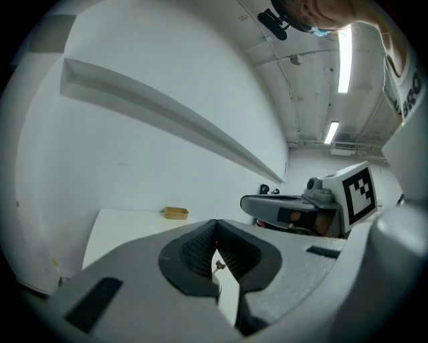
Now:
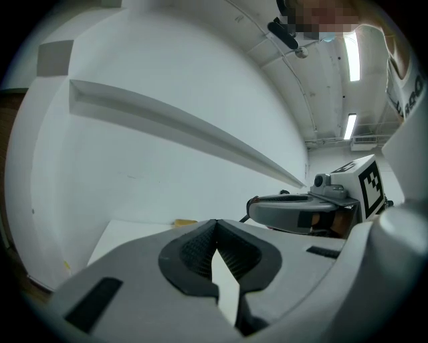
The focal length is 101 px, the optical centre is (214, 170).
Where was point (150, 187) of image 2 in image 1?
[142, 176]
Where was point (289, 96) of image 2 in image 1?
[278, 99]
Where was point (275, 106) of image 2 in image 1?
[263, 107]
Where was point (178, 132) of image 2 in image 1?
[171, 123]
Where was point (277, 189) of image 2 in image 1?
[258, 183]
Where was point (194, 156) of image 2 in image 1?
[186, 147]
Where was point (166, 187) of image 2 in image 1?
[158, 176]
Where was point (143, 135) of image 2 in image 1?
[137, 123]
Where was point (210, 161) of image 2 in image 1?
[200, 153]
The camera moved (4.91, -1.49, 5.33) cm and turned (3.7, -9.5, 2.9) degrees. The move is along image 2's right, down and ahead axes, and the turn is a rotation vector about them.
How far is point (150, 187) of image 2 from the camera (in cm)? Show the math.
In image 1: (142, 176)
Lens distortion: too large to triangulate
Depth by eye ≈ 57.3 cm
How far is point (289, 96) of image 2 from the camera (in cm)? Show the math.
In image 1: (278, 99)
Lens distortion: too large to triangulate
Depth by eye ≈ 164.0 cm
